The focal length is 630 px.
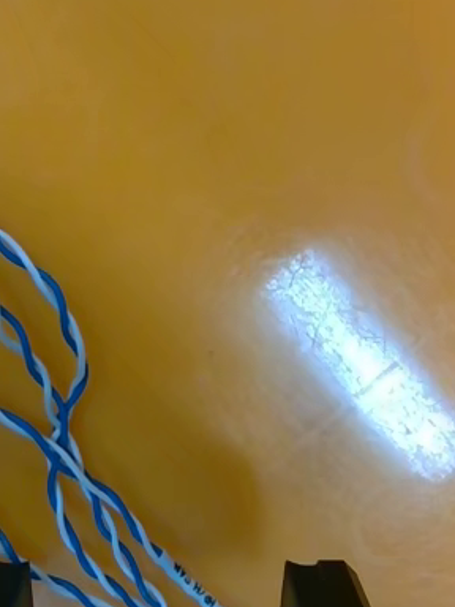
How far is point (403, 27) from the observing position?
3.93 inches

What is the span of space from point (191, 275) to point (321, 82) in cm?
3.7

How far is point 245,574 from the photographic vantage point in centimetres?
12.1

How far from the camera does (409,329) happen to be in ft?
0.375

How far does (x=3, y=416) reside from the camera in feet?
0.324

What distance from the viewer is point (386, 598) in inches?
5.12

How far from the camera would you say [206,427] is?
110mm

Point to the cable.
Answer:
[63,441]

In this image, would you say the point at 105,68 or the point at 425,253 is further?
the point at 425,253

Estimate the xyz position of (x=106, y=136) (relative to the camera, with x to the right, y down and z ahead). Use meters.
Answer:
(-0.018, -0.026, 0.093)

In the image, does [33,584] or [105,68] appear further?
[33,584]

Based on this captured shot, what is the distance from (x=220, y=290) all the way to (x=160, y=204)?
0.017 metres

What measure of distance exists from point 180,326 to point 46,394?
25 mm

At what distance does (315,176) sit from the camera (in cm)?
10.3

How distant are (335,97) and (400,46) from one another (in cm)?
1.3

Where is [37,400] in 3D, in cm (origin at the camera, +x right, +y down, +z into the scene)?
(-3.2, 1.6, 10.2)

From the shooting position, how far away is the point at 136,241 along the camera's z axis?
99 mm
